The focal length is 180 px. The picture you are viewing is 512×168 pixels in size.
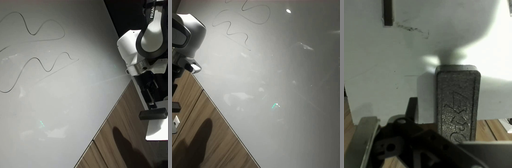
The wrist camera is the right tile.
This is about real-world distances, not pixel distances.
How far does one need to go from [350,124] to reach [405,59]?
2.291 ft

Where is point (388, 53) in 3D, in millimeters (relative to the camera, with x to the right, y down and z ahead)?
(-50, -38, 223)

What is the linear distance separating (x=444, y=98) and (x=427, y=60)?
5.2 cm

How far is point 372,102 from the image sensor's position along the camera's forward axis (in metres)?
0.245

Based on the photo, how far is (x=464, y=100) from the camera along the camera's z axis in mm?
219

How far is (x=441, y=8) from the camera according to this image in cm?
20.4

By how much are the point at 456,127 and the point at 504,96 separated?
0.076 meters

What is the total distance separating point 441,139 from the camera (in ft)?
0.291

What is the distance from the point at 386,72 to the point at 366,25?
0.061m

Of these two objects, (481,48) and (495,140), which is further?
(495,140)

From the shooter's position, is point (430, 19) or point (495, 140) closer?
point (430, 19)

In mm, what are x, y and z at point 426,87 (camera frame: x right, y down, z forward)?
(-2, 5, 234)

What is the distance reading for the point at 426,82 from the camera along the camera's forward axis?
23.2 centimetres

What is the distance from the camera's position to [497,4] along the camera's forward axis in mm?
199

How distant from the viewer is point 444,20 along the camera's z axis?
208mm

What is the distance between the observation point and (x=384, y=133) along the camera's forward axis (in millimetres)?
110

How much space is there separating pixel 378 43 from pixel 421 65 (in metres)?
0.059

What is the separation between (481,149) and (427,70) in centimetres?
14.9

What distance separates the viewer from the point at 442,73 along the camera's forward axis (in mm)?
206

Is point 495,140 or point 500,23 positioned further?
point 495,140

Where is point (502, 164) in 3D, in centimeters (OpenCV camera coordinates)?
(3.4, 3.8, 8.1)
